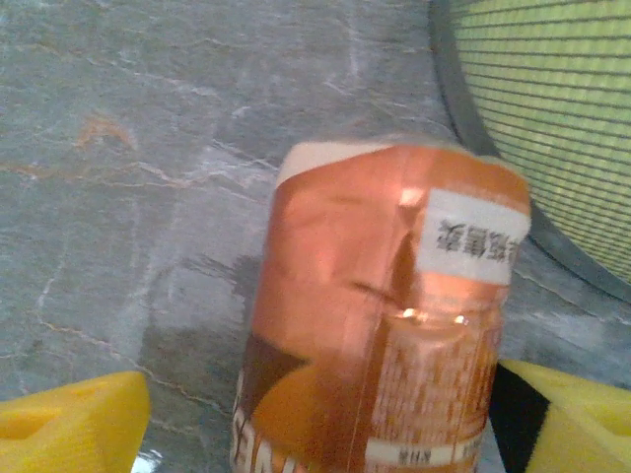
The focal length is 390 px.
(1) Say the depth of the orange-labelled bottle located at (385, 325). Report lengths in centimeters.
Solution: approximately 6.9 centimeters
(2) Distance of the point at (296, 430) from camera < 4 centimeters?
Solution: no
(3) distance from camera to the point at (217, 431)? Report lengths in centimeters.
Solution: approximately 12.0 centimeters
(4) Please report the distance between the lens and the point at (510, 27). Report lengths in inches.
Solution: approximately 3.8 inches
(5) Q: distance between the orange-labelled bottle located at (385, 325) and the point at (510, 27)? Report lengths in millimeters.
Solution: approximately 83 millimeters
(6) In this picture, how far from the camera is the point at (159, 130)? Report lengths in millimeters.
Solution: approximately 128 millimeters
